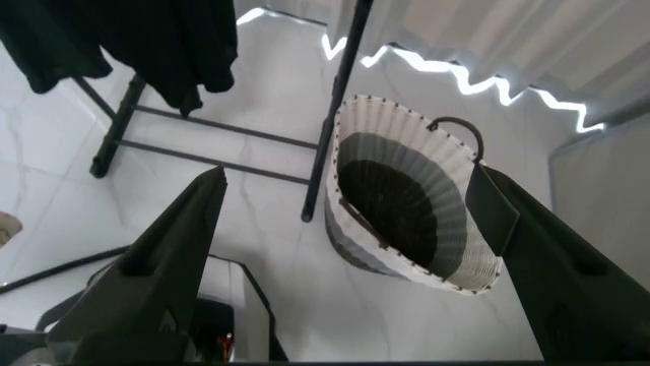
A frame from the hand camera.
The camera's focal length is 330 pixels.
<question>Work out how much farther the point at (530, 101) lies from the camera than the point at (395, 133) does. A rough figure will do.</question>
<answer>The point at (530, 101) is 52 cm farther back.</answer>
<question>From the camera, how far is the point at (349, 103)? A rough figure will do.</question>
<answer>That's 80 cm.</answer>
<question>What is the depth value of the point at (414, 92)? A rough figure will do.</question>
<answer>It's roughly 135 cm from the lens.</answer>
